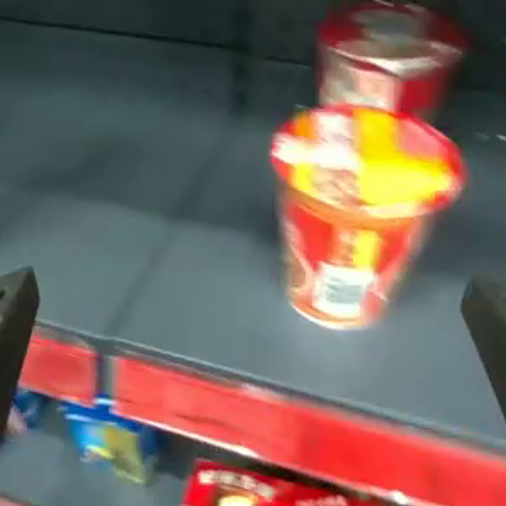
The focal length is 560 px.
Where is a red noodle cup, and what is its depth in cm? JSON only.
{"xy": [355, 153], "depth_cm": 29.0}
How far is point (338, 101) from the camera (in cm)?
42.4
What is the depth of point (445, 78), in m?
0.41
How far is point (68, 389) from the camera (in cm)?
36.1
